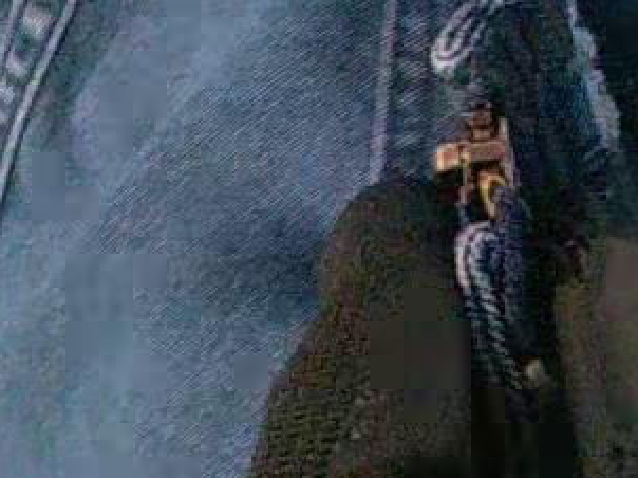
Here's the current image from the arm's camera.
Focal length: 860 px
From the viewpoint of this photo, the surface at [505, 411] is 6.8 cm away.
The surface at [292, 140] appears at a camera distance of 12.5 cm.
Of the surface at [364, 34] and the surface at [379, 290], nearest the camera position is the surface at [379, 290].
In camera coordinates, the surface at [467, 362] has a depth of 6.4 cm.
